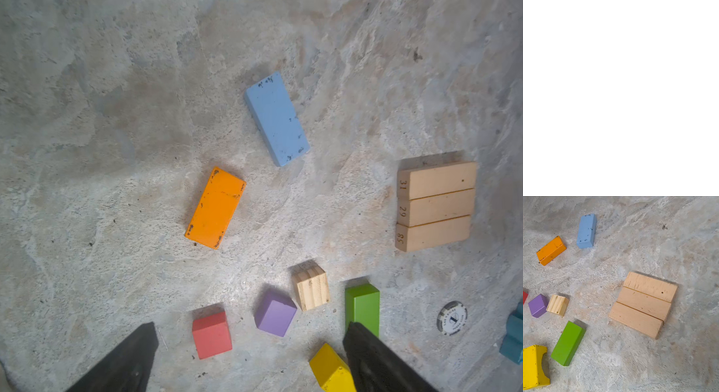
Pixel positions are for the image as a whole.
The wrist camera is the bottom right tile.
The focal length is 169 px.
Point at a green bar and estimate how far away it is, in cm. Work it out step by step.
Location: (568, 342)
Edges: (559, 339), (577, 348)
Apparent span = √((577 − 559)² + (348 − 339)²) = 20 px
Real span ≈ 3.2 cm
Depth = focal length × real span / apparent span = 169 × 3.2 / 20 = 27.0 cm
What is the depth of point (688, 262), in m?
0.251
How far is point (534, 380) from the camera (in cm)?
24.8
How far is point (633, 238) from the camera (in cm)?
29.7
